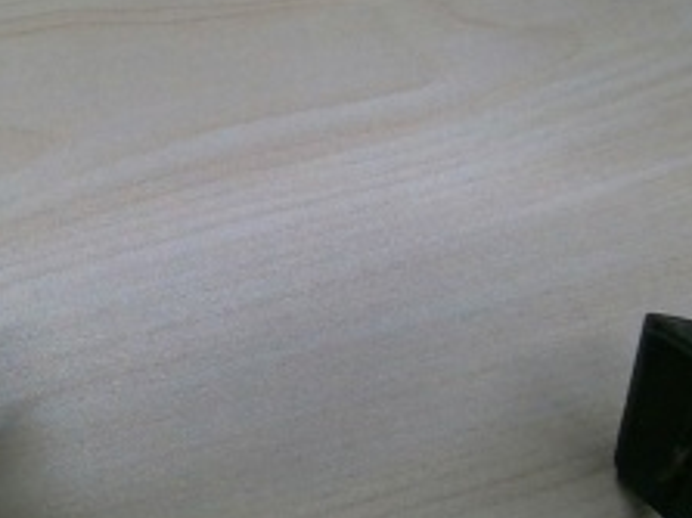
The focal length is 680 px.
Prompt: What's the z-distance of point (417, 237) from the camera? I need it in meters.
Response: It's 0.120 m away.

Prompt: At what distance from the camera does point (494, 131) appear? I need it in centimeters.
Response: About 13.4 cm.

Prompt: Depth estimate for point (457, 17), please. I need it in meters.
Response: It's 0.148 m away.

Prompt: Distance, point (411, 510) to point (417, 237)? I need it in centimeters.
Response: I get 4.6 cm.

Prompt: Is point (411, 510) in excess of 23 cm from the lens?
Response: no

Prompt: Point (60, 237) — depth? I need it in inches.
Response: Somewhere near 4.3 in.

